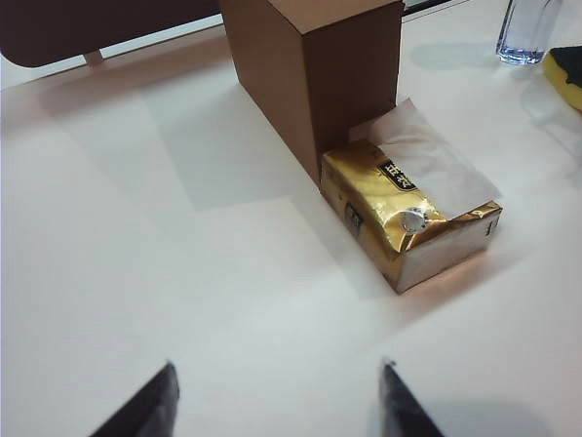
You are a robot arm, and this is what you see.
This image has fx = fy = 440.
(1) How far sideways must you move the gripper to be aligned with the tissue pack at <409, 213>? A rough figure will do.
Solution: Right 0.08 meters
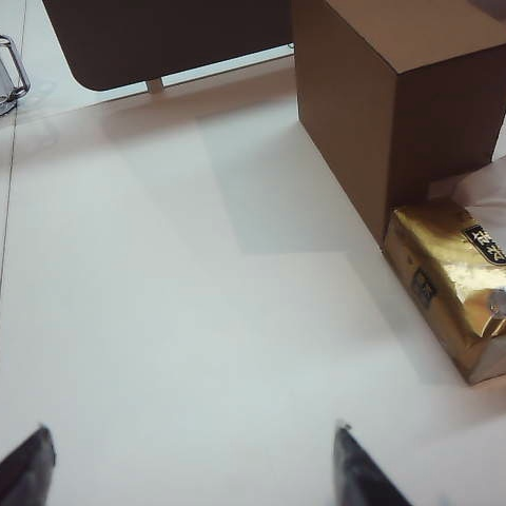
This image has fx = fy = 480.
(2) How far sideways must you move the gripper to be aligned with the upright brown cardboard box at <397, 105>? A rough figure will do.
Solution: Right 0.12 meters
